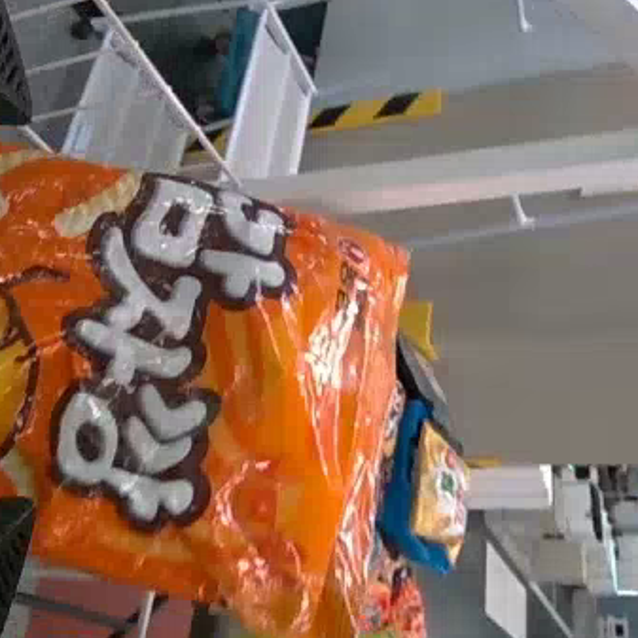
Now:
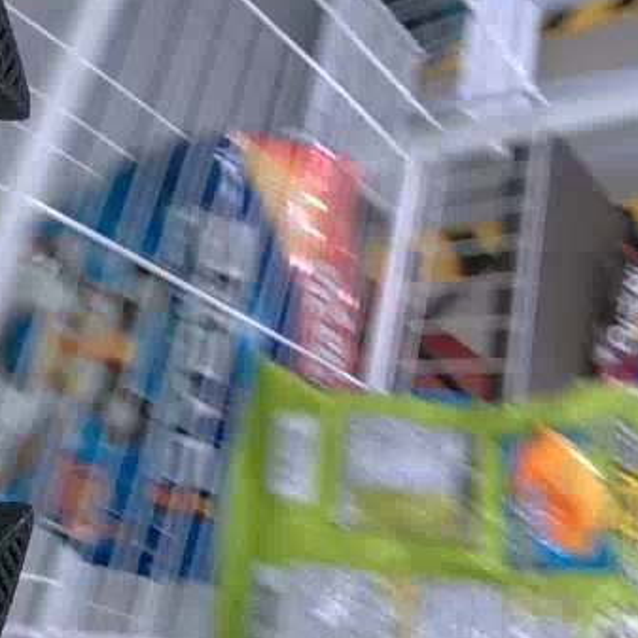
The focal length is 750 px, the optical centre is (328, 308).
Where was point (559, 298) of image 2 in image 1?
hidden
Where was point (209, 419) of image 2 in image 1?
out of view
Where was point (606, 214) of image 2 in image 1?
hidden
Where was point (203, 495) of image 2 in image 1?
out of view
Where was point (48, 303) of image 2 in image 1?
out of view
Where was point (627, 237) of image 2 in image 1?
hidden
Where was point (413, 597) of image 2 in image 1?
out of view
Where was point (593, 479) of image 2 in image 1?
out of view
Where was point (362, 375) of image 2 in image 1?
out of view
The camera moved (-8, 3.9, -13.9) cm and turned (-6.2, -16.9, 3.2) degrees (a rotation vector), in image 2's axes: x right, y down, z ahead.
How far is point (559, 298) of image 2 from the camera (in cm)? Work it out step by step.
In image 1: hidden, so can't triangulate
Depth by eye ≈ 116.4 cm
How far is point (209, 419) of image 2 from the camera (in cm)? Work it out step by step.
In image 1: out of view, so can't triangulate
Depth by eye ≈ 42.7 cm
